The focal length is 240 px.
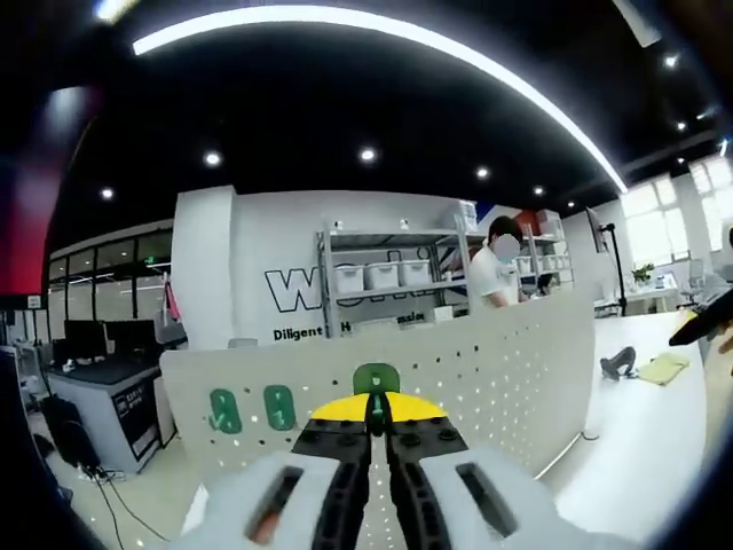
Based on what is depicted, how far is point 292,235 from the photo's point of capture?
2.597m

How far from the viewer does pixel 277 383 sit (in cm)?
18.0

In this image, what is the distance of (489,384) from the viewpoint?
0.244 metres

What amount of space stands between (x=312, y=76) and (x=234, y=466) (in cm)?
235.9

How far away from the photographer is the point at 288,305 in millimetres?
2487

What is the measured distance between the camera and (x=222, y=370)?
0.546 feet

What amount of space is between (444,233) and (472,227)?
20.03 inches

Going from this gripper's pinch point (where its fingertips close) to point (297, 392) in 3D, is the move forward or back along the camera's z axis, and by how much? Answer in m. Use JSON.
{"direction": "forward", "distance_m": 0.059}

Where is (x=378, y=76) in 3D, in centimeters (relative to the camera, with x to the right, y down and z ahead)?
(5.0, -179.7, 157.2)

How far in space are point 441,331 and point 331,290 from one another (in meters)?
1.825

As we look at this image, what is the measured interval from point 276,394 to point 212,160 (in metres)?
2.417

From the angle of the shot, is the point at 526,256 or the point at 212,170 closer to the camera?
the point at 212,170

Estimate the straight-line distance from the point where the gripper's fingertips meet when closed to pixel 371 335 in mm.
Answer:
86

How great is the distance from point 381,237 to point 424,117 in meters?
1.405

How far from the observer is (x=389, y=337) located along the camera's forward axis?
215 mm

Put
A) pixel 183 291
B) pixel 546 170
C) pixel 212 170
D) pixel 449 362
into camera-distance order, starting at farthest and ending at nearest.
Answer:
pixel 546 170 > pixel 212 170 > pixel 183 291 > pixel 449 362

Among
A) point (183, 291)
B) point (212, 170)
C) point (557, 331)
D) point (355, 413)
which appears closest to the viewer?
point (355, 413)

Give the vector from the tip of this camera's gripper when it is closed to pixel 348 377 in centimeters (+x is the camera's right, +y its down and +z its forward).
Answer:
(-1.8, 3.4, 7.4)

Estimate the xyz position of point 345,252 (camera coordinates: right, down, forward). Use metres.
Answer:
(-0.316, -0.316, 2.753)

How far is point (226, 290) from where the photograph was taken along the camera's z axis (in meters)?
2.046

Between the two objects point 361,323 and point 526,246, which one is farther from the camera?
point 526,246

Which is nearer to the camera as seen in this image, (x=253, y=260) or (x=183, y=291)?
(x=183, y=291)

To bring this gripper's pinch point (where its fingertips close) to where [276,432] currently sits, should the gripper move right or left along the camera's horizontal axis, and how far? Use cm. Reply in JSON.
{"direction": "left", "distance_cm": 8.3}

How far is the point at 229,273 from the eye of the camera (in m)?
2.086

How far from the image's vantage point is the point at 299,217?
264.7 centimetres

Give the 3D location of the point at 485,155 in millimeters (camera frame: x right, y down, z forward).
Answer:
(1519, -1693, 2713)

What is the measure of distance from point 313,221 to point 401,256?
1151 mm
